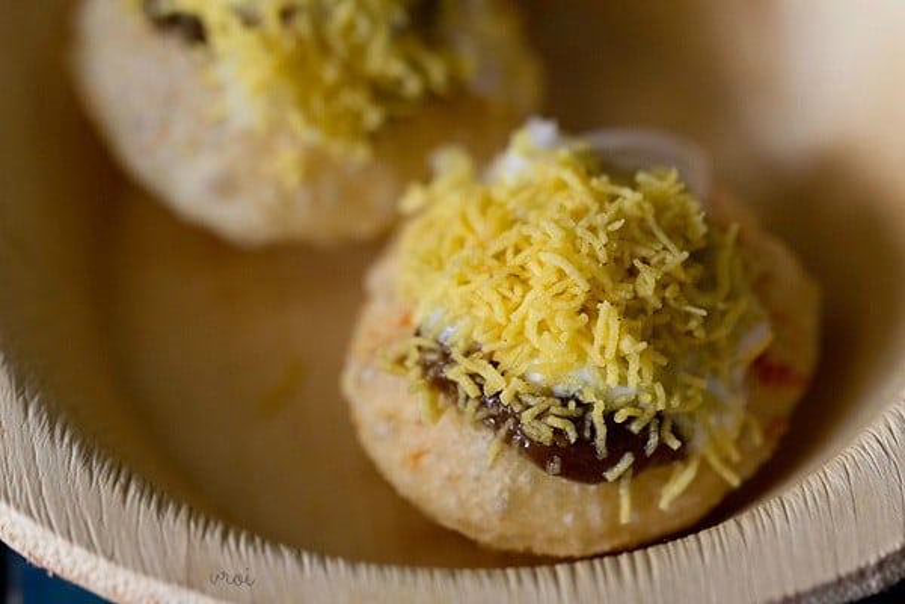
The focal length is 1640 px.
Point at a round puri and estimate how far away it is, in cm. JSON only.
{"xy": [521, 483], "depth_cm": 18.4}
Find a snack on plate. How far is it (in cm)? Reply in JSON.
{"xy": [573, 348], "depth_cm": 17.7}
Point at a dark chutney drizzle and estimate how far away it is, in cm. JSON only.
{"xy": [561, 449], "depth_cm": 18.1}
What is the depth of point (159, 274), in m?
0.238
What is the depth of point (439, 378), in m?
0.188
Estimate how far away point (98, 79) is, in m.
0.228
